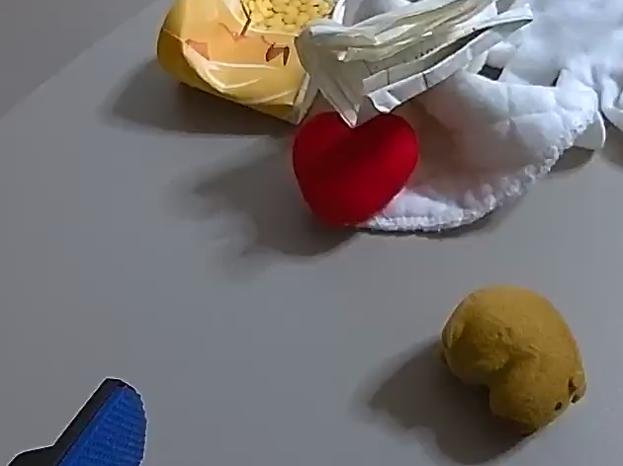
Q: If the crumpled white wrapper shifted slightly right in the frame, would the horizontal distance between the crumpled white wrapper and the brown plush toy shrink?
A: yes
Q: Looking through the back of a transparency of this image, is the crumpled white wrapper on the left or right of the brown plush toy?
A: right
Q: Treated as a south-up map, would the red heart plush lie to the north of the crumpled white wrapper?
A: yes
